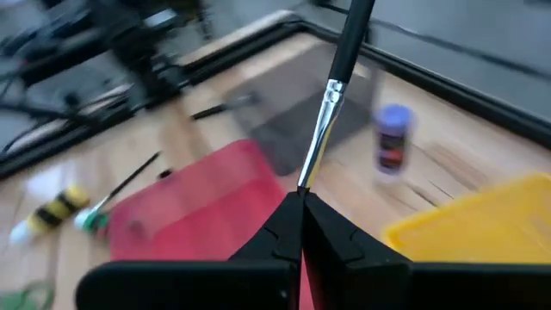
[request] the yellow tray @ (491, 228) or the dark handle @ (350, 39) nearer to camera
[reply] dark handle
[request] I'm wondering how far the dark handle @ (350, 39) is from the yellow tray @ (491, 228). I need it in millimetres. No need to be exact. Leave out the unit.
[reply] 263
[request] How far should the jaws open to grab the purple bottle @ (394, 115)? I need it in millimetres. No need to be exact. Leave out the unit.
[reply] 31
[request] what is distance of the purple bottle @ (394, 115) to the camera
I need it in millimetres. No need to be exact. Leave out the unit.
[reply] 272
